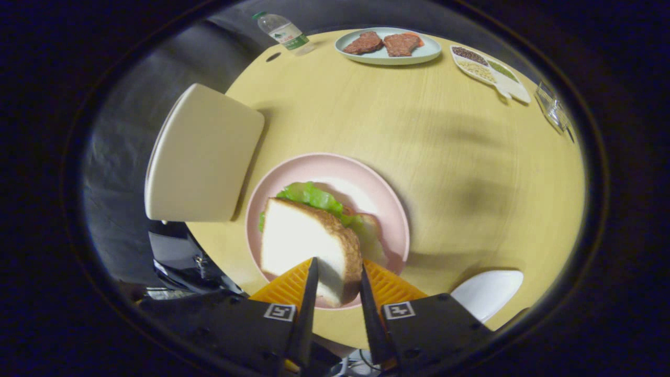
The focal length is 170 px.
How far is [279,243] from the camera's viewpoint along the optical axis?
0.562 feet

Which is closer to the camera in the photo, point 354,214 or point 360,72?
point 354,214

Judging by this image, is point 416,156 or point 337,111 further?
point 337,111

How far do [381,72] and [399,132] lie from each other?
0.14 metres

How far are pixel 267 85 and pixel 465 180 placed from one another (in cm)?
42.7

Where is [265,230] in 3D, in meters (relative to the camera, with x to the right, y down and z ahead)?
(-0.088, 0.047, 0.187)

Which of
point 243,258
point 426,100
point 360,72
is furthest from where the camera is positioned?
point 243,258

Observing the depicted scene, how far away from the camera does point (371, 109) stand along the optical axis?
0.20 meters

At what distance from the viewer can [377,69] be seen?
0.665 ft

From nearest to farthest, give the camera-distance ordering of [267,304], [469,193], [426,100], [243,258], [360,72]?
1. [267,304]
2. [469,193]
3. [426,100]
4. [360,72]
5. [243,258]

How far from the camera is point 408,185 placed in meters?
0.18

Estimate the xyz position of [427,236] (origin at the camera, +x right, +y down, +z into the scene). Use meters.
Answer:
(0.095, 0.052, 0.165)

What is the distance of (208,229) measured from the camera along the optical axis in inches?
12.55

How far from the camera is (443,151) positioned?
0.17 meters

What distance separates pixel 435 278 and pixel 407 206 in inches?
4.18

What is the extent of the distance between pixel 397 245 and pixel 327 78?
1.020 feet

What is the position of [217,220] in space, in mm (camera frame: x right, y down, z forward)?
(-207, 48, 235)

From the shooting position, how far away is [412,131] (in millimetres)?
180

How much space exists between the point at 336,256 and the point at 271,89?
376mm

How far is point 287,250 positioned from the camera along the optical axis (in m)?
0.17

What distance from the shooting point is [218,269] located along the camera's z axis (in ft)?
1.83

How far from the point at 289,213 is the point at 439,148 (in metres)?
0.19

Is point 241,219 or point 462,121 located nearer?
point 462,121
